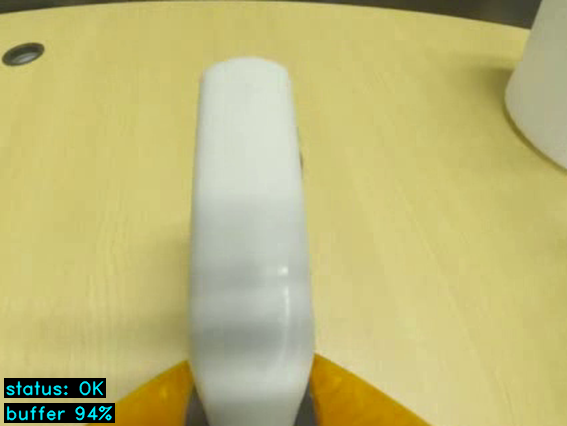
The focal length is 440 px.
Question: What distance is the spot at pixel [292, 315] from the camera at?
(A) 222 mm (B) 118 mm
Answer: B

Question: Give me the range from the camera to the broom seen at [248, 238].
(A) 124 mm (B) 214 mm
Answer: A

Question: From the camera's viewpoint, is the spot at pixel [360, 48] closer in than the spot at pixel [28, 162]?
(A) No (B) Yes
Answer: A

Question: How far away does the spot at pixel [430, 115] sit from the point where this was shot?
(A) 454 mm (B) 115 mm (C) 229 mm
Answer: A

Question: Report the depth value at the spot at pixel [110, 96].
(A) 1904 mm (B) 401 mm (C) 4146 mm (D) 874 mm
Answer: B

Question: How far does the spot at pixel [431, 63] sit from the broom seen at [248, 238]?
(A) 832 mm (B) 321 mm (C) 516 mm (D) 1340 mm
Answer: C

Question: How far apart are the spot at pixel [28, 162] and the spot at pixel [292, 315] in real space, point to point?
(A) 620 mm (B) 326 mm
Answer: B

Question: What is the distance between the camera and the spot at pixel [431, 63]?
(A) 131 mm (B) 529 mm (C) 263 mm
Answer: B

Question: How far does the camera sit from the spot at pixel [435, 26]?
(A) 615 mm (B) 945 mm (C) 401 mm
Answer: A

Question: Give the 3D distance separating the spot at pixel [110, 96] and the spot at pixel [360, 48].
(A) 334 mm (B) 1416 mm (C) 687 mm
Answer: A

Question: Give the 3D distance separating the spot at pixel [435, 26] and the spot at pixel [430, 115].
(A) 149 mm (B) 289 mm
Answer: B

